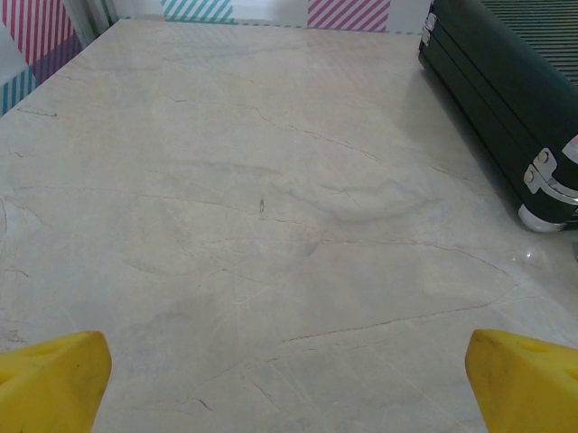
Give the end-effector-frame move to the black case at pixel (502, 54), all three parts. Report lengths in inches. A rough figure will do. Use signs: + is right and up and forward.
[5, 3, 6]
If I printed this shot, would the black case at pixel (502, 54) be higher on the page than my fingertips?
yes
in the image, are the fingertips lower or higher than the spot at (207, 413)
higher
